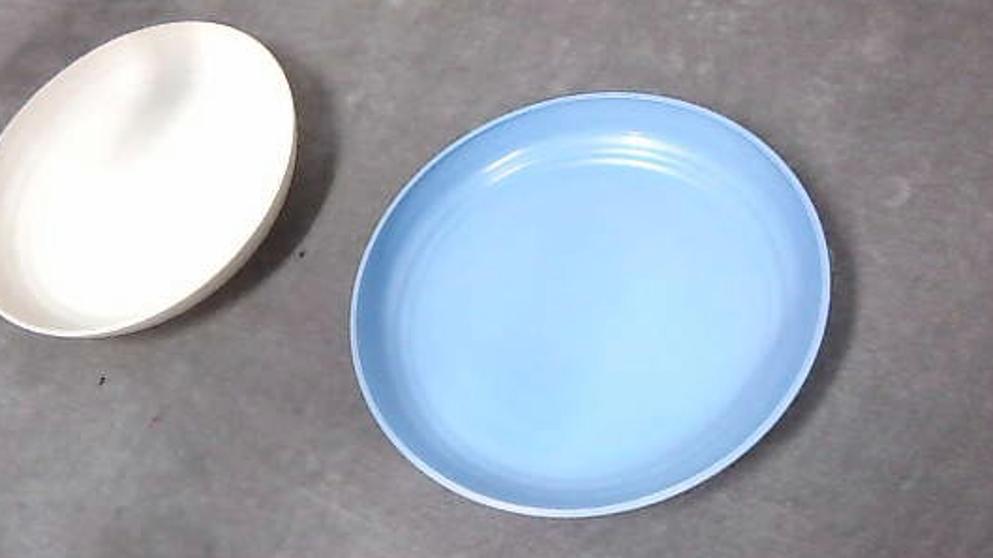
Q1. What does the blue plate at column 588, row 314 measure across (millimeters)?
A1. Approx. 197 millimeters

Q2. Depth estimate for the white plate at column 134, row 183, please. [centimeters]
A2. Approx. 48.3 centimeters

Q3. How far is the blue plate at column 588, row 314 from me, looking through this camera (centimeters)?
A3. Approx. 37.3 centimeters

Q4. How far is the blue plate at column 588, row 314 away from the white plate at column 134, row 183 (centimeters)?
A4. Approx. 27.8 centimeters

